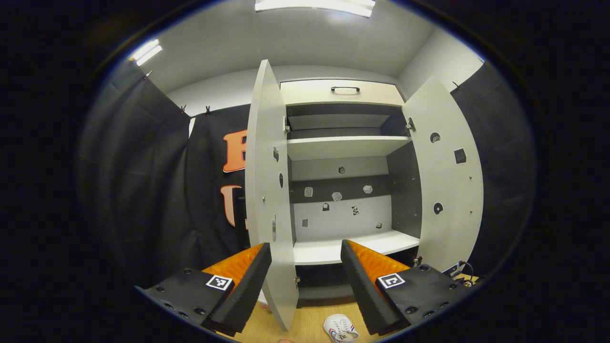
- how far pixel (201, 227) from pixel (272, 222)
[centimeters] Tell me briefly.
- roughly 77.0 centimetres
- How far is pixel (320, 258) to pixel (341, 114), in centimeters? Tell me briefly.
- Just about 66.1 centimetres.
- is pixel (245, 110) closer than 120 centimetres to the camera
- Yes
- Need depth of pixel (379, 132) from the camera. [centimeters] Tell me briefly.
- I'd say 74.7 centimetres.
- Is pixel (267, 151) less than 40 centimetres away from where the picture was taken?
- Yes
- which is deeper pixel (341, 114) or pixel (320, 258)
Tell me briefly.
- I think pixel (341, 114).
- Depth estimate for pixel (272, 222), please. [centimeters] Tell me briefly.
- Depth: 26.5 centimetres.
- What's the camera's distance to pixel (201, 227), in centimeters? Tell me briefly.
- Somewhere near 71.8 centimetres.
